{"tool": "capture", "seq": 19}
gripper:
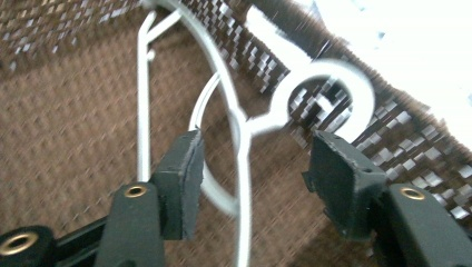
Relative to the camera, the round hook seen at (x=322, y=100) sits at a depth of 20 cm.
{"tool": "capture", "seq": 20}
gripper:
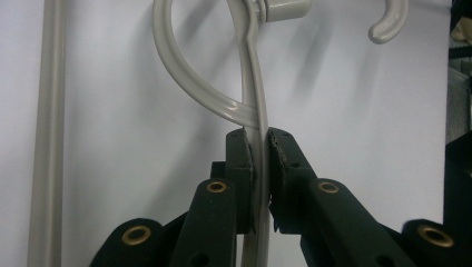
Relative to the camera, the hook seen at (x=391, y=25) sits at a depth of 15 cm.
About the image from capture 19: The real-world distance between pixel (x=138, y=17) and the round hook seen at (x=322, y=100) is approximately 24 cm.
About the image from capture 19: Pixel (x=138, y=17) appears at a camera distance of 29 cm.
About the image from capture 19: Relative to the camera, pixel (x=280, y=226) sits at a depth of 22 cm.
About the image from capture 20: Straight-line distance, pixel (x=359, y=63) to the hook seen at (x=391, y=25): 4 cm.
